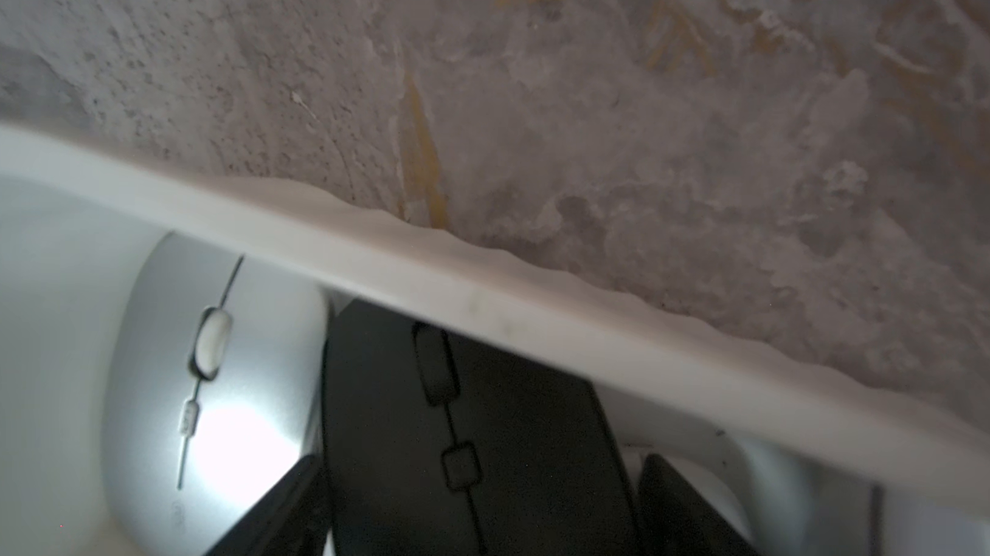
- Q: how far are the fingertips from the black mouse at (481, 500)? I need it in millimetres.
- 17 millimetres
